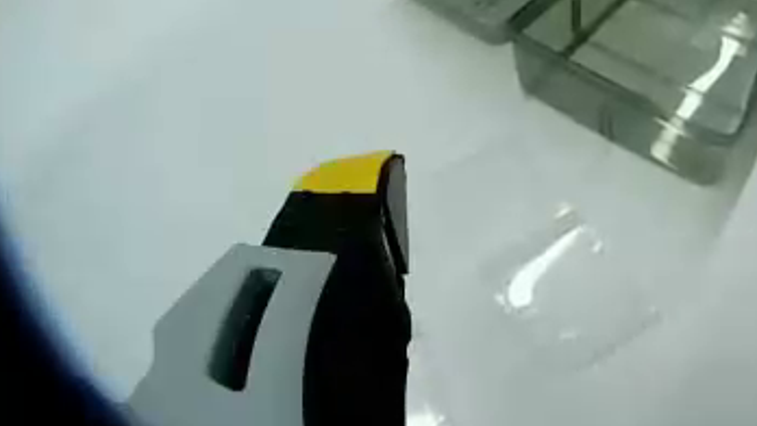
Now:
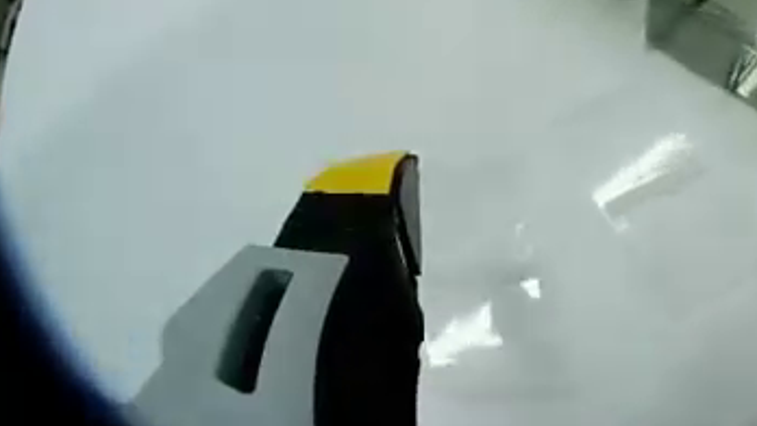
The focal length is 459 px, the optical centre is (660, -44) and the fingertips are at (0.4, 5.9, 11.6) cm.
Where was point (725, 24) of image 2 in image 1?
[601, 66]
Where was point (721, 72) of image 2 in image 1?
[597, 119]
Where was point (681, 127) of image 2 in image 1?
[559, 178]
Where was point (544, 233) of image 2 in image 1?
[424, 293]
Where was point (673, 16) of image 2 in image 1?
[546, 61]
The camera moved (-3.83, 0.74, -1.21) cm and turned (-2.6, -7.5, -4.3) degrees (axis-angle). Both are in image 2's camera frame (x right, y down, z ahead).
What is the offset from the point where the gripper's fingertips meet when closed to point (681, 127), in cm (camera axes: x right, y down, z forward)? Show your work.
Match in image 1: (559, 178)
Lens distortion: too large to triangulate
Depth by eye ~ 20.9 cm
Right of the camera ~ 1.0 cm
Down from the camera ~ 8.2 cm
Offset = (right, down, depth) - fingertips = (1.0, 8.2, 20.9) - (0.4, 5.9, 11.6) = (0.6, 2.3, 9.3) cm
Is that point where the fingertips would close? no
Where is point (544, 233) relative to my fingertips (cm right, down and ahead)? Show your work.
Match in image 1: (424, 293)
Lens distortion: too large to triangulate
Depth by eye ~ 15.9 cm
Right of the camera ~ -4.7 cm
Down from the camera ~ 11.4 cm
Offset = (right, down, depth) - fingertips = (-4.7, 11.4, 15.9) - (0.4, 5.9, 11.6) = (-5.1, 5.5, 4.3) cm
Is that point where the fingertips would close? no
